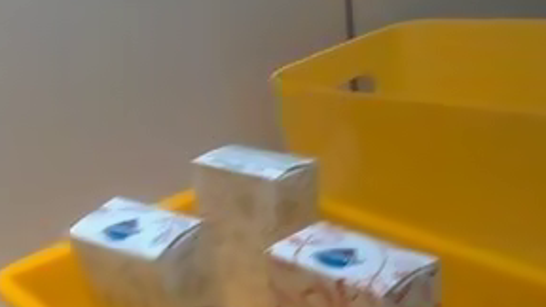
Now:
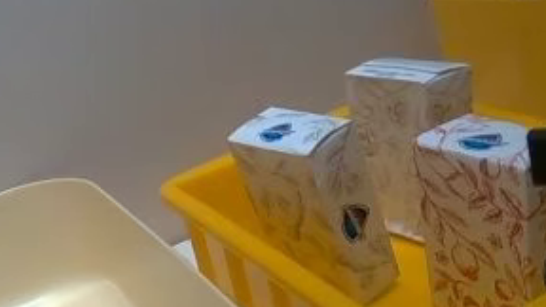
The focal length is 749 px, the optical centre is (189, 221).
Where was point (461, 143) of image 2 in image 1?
[317, 257]
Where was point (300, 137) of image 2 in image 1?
[148, 238]
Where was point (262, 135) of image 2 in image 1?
[107, 232]
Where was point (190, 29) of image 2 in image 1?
[30, 101]
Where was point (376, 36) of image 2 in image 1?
[222, 117]
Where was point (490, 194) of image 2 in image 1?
out of view
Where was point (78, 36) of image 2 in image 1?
out of view
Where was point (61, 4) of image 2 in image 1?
out of view
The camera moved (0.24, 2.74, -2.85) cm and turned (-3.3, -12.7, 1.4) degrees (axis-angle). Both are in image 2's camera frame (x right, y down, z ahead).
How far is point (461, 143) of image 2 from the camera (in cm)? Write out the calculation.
In image 1: (317, 257)
Lens distortion: small
Without the rotation = (317, 257) rotated by (3.3, 12.7, -1.4) degrees = (498, 209)
Disparity in y = 209 - 143 = 66 px
Pixels from centre = 209 - 221 = -12 px
Depth = (focal length · move down - pixels from centre · move ahead) / disparity = (749 · 2.74 - (-12) · (-2.85)) / 66 = (2052.26 - 34.2) / 66 = 2018.06 / 66 = 30.6 cm
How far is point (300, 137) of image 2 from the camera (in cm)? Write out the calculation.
In image 1: (148, 238)
Lens distortion: small
Without the rotation = (148, 238) rotated by (3.3, 12.7, -1.4) degrees = (315, 194)
Disparity in y = 194 - 137 = 57 px
Pixels from centre = 194 - 221 = -27 px
Depth = (focal length · move down - pixels from centre · move ahead) / disparity = (749 · 2.74 - (-27) · (-2.85)) / 57 = (2052.26 - 76.95) / 57 = 1975.31 / 57 = 34.7 cm
